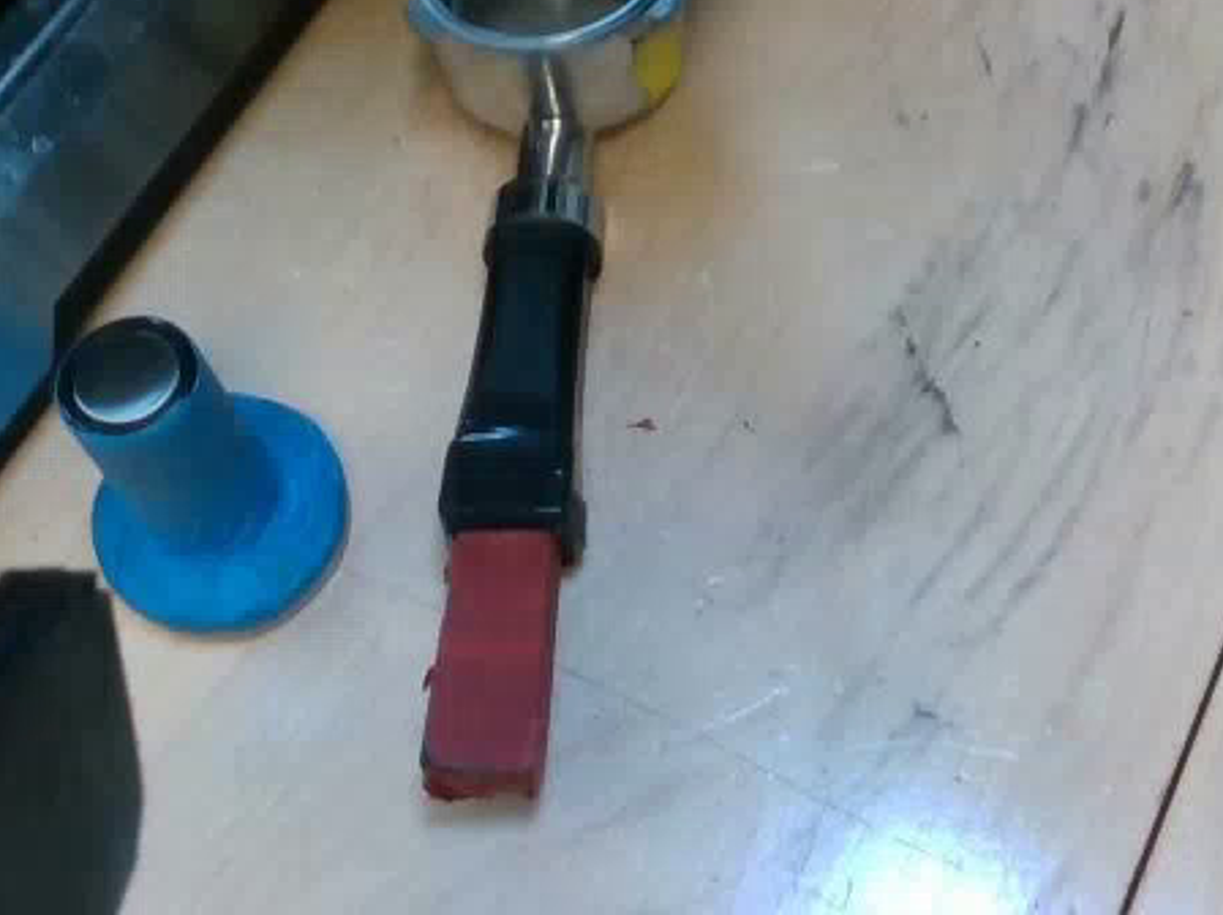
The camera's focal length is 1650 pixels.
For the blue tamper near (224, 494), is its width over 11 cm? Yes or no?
No
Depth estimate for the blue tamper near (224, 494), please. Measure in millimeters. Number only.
311
